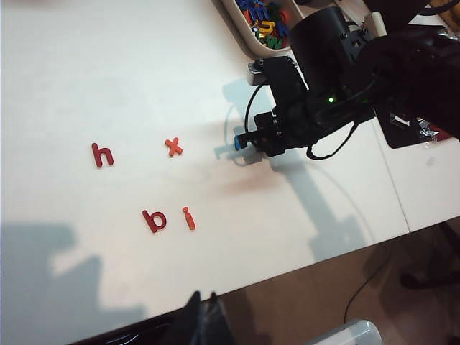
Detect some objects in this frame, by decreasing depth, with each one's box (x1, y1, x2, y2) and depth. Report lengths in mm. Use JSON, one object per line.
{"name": "red letter x", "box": [165, 137, 183, 157], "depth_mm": 461}
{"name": "red letter i", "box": [183, 207, 196, 230], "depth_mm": 443}
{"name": "red letter b", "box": [142, 210, 167, 234], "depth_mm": 423}

